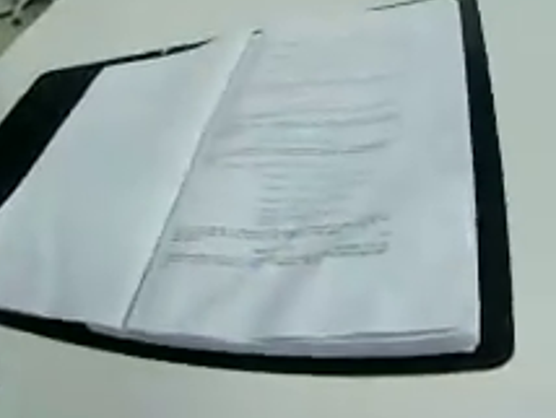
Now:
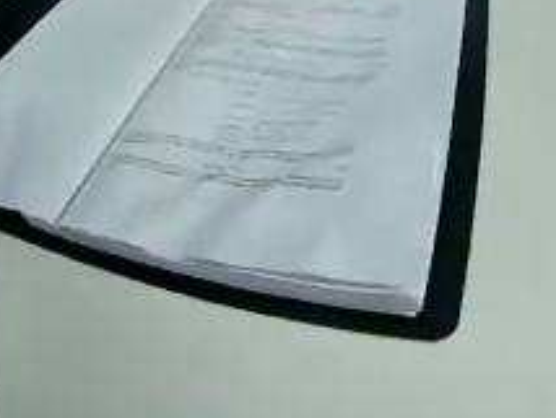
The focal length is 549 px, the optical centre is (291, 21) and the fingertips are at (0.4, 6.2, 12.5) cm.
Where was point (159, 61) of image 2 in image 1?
[187, 157]
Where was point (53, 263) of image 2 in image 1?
[122, 363]
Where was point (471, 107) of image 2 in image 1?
[488, 153]
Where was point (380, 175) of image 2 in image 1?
[419, 231]
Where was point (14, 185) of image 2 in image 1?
[71, 297]
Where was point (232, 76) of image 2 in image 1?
[260, 162]
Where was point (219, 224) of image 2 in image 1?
[279, 303]
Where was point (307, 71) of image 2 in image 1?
[330, 145]
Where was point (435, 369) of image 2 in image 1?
[499, 393]
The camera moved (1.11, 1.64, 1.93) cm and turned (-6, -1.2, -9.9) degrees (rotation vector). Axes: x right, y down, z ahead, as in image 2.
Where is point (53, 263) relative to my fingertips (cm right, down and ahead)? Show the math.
Match in image 1: (122, 363)
Lens distortion: too large to triangulate
Depth by eye ~ 24.3 cm
Right of the camera ~ -12.2 cm
Down from the camera ~ 12.4 cm
Offset = (right, down, depth) - fingertips = (-12.2, 12.4, 24.3) - (0.4, 6.2, 12.5) = (-12.6, 6.2, 11.8) cm
Between the fingers? no
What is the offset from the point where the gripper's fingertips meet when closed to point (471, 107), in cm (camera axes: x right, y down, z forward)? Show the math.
Match in image 1: (488, 153)
Lens distortion: too large to triangulate
Depth by eye ~ 27.9 cm
Right of the camera ~ 9.6 cm
Down from the camera ~ 4.6 cm
Offset = (right, down, depth) - fingertips = (9.6, 4.6, 27.9) - (0.4, 6.2, 12.5) = (9.2, -1.6, 15.4) cm
Between the fingers? no
